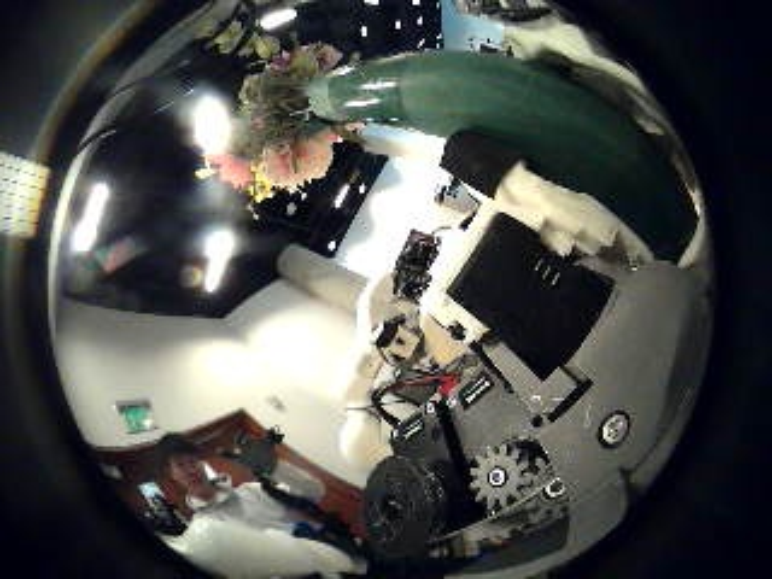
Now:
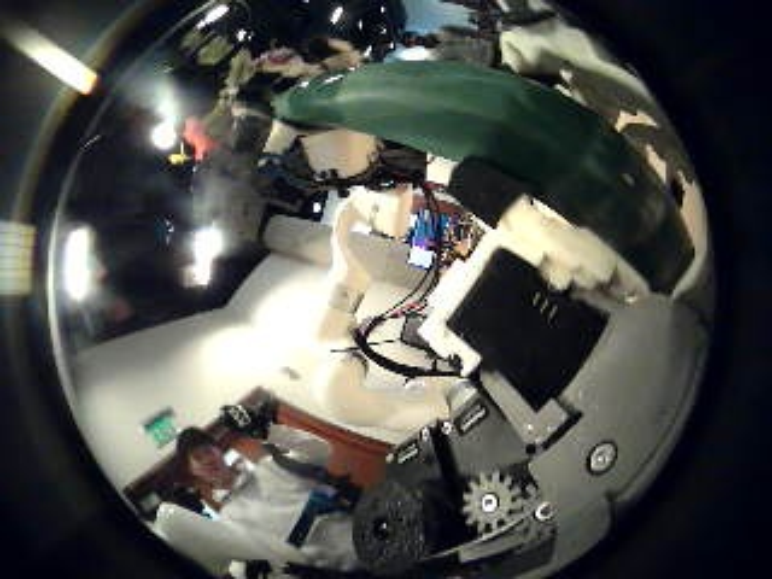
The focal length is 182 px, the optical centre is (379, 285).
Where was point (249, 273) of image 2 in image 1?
[254, 292]
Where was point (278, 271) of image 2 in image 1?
[283, 298]
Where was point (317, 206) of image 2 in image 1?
[333, 243]
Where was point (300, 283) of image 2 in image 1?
[303, 314]
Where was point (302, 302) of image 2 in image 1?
[301, 334]
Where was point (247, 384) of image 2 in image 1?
[231, 403]
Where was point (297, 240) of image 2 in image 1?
[309, 272]
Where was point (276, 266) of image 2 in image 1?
[282, 292]
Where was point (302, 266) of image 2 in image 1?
[308, 299]
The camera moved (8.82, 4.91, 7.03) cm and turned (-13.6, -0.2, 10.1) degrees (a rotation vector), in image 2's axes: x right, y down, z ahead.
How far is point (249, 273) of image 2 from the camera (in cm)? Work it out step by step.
Same point in image 1: (254, 292)
Lens distortion: too large to triangulate
Depth by eye ≈ 273.6 cm
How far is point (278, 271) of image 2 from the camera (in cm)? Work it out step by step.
Same point in image 1: (283, 298)
Lens distortion: too large to triangulate
Depth by eye ≈ 284.5 cm
